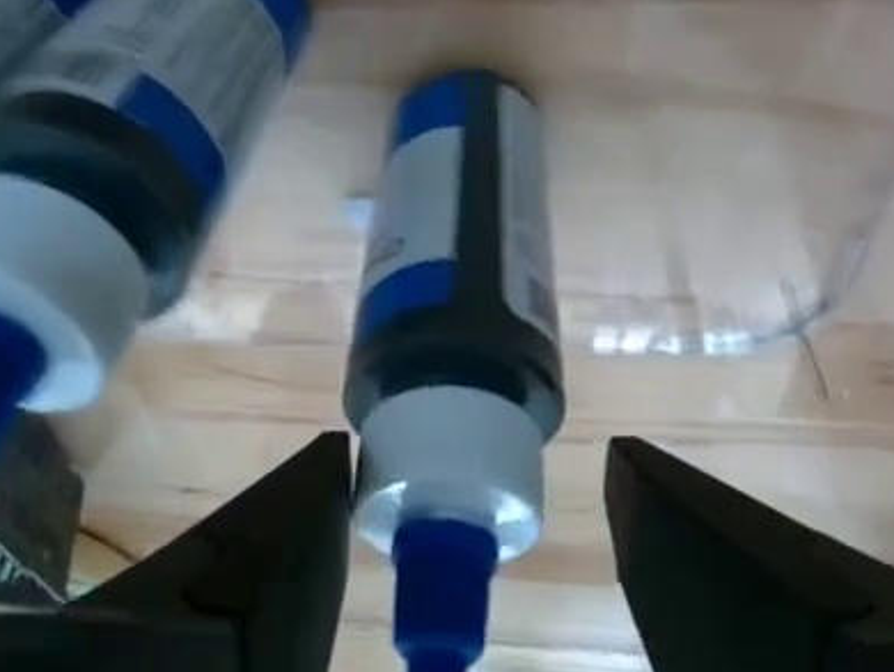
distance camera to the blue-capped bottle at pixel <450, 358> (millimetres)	104
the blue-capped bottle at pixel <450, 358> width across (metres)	0.03
